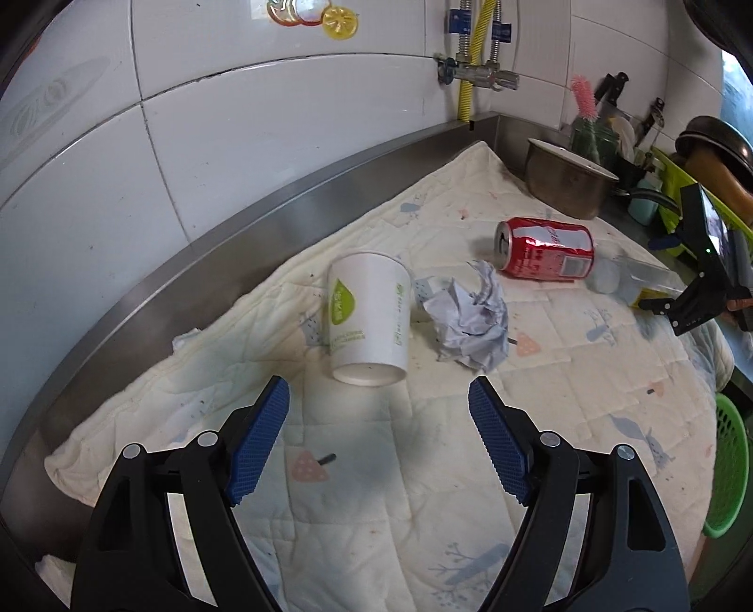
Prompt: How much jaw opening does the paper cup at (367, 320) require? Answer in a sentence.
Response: Measured across, the paper cup at (367, 320) comes to 5.6 cm.

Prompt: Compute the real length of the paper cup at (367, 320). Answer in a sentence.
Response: From one end to the other, the paper cup at (367, 320) is roughly 10.1 cm.

